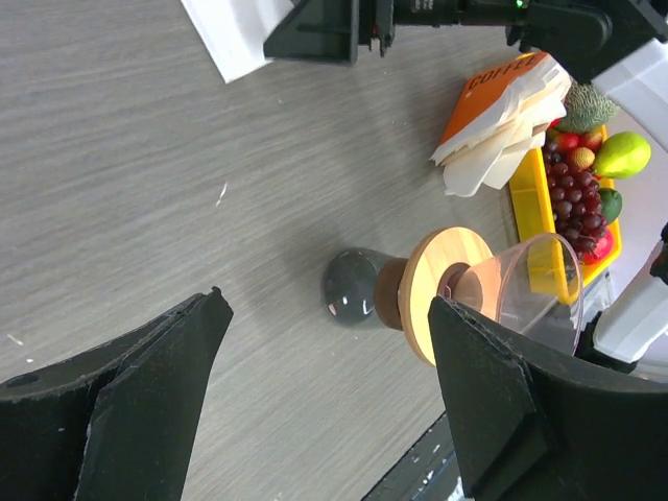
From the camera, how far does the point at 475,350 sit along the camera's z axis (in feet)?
0.342

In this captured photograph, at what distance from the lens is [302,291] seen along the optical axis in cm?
41.9

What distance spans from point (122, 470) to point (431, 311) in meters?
0.105

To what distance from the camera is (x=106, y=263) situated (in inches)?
12.41

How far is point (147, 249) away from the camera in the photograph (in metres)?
0.332

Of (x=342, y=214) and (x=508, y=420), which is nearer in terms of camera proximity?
(x=508, y=420)

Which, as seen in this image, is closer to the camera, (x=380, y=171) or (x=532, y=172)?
(x=380, y=171)

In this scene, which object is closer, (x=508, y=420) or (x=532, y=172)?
(x=508, y=420)

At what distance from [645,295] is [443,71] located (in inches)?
14.42

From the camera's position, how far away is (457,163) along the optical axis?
0.499m

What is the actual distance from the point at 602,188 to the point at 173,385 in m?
0.798

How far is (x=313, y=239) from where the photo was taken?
1.403ft

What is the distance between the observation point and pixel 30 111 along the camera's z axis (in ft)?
0.939

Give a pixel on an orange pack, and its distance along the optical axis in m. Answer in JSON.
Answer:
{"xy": [499, 79], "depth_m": 0.508}

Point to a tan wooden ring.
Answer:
(444, 293)

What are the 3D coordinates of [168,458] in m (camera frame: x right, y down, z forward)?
(-0.042, 0.052, 0.102)

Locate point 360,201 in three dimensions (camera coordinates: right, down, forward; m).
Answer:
(0.029, -0.057, 0.465)

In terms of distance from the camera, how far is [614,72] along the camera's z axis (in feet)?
0.965

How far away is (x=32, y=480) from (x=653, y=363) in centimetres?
112.0
